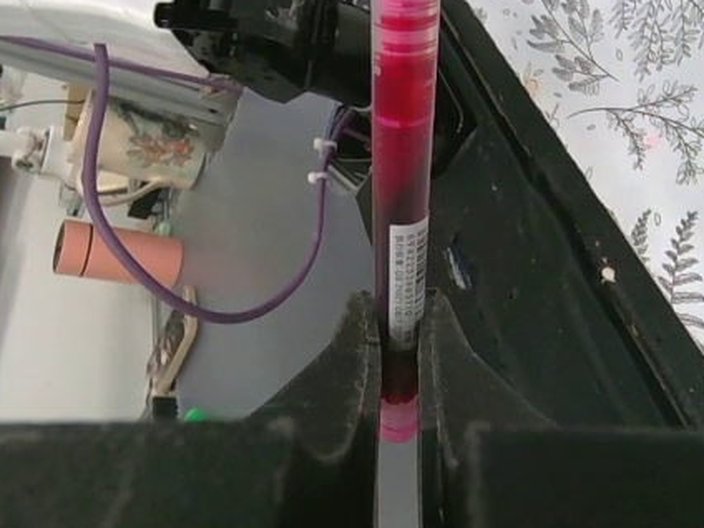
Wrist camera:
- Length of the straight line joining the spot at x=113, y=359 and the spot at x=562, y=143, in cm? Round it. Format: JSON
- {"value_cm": 230}
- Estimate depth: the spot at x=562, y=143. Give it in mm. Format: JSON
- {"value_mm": 299}
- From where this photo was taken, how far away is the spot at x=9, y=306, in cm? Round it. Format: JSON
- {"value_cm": 231}
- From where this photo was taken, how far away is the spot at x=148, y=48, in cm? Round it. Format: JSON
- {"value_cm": 38}
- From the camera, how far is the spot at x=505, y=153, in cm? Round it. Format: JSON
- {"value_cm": 33}
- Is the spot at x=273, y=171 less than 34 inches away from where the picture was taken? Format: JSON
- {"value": true}
